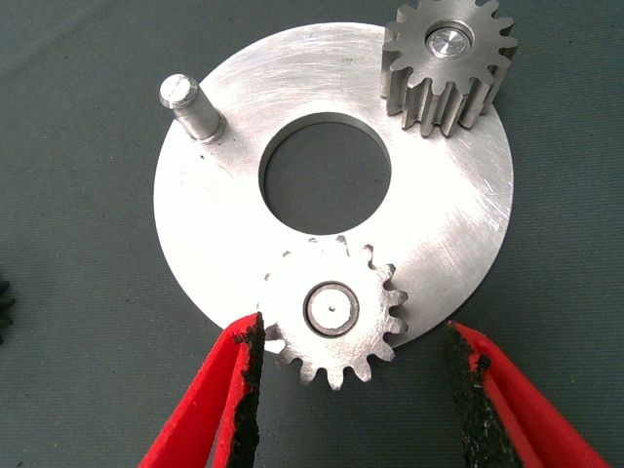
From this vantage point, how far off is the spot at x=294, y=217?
147mm
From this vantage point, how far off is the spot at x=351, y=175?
148mm
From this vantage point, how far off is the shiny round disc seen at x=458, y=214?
135mm
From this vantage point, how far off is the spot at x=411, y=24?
121mm
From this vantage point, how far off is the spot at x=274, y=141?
150mm
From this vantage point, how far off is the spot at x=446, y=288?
130mm
